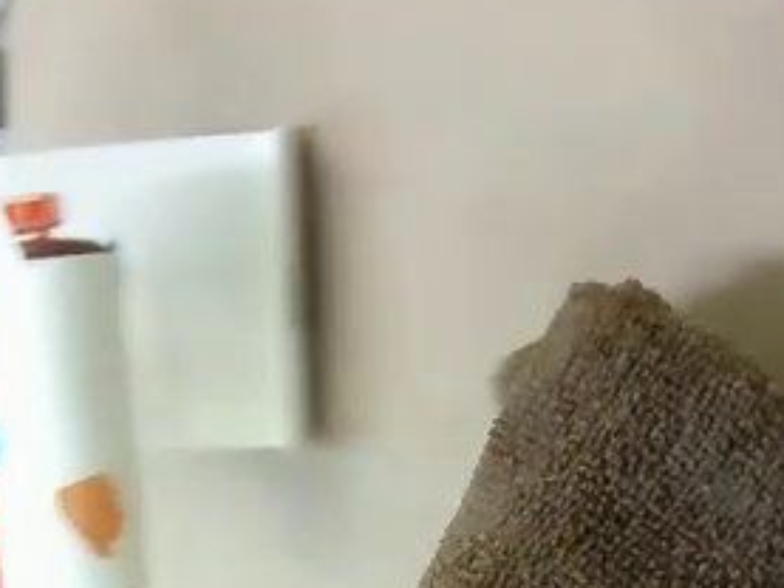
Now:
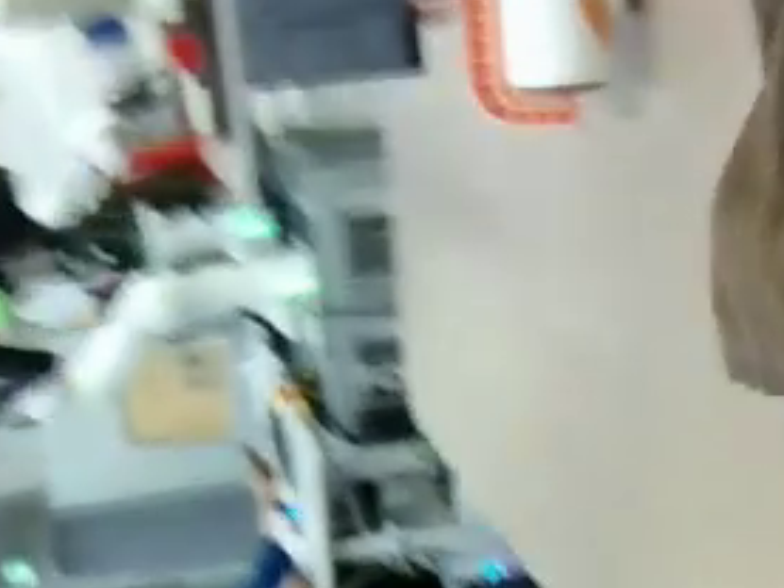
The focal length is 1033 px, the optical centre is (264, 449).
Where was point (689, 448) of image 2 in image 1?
out of view
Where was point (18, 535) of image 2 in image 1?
out of view
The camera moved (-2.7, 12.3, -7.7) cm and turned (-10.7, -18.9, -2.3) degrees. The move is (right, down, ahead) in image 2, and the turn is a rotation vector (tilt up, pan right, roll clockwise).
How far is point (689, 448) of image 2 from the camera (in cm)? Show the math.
Match in image 1: out of view, so can't triangulate
Estimated depth ~ 41.0 cm
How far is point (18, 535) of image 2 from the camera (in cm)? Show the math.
Match in image 1: out of view, so can't triangulate
Estimated depth ~ 575.0 cm
